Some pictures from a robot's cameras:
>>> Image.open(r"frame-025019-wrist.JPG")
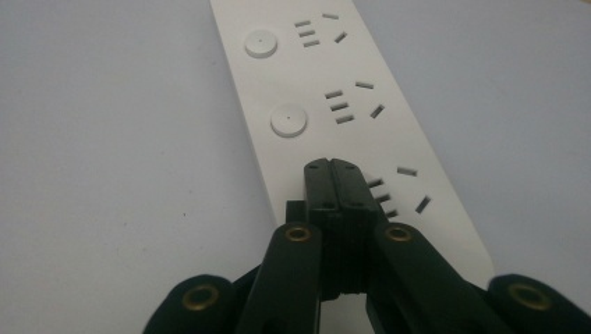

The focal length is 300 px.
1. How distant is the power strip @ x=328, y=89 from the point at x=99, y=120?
Around 12.1 centimeters.
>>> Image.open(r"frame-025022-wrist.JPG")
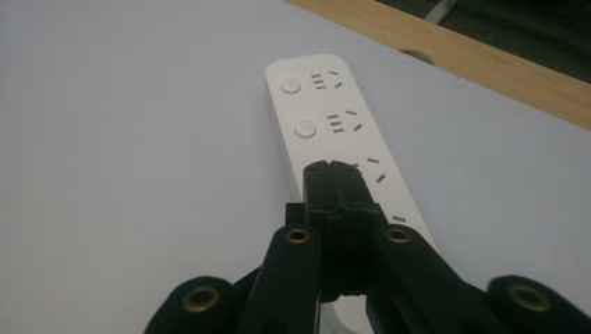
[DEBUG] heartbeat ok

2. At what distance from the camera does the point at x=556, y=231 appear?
Around 21.4 centimeters.
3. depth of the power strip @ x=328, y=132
Around 20.9 centimeters.
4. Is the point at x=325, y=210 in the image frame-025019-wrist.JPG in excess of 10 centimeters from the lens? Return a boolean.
False
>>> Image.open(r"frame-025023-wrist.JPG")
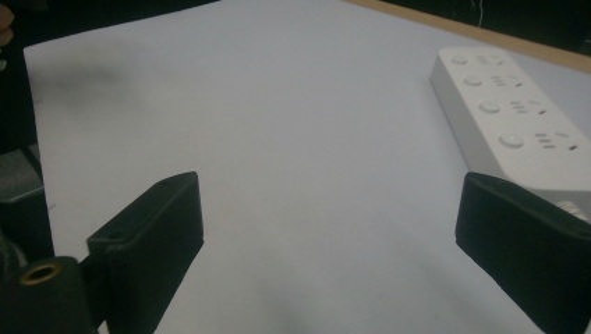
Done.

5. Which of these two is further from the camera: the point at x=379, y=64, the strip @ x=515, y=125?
The point at x=379, y=64.
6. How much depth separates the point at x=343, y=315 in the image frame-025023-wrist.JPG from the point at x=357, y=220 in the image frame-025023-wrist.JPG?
Around 4.4 centimeters.
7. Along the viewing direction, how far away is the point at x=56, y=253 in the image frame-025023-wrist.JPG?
Around 19.7 centimeters.
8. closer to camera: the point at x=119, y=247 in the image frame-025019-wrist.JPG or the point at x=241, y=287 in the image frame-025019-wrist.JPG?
The point at x=241, y=287 in the image frame-025019-wrist.JPG.
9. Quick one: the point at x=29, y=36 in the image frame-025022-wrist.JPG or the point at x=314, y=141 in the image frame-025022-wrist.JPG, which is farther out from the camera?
The point at x=29, y=36 in the image frame-025022-wrist.JPG.
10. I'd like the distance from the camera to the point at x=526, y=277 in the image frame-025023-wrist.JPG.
Around 7.1 centimeters.
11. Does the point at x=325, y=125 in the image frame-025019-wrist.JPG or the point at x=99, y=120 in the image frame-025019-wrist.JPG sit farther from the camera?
The point at x=99, y=120 in the image frame-025019-wrist.JPG.
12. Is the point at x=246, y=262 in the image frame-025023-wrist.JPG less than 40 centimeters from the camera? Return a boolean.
True
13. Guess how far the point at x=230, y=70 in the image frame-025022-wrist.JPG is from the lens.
Around 28.4 centimeters.
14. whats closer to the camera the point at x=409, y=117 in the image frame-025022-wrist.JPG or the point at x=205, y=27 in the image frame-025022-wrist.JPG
The point at x=409, y=117 in the image frame-025022-wrist.JPG.
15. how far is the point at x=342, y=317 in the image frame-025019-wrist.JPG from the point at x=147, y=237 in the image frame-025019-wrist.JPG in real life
Around 9.4 centimeters.
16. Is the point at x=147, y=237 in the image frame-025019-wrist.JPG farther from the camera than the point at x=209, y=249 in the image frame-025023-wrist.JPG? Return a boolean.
False
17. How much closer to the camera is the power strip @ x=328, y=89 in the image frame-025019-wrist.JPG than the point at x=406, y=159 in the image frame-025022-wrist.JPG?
11.0 centimeters.
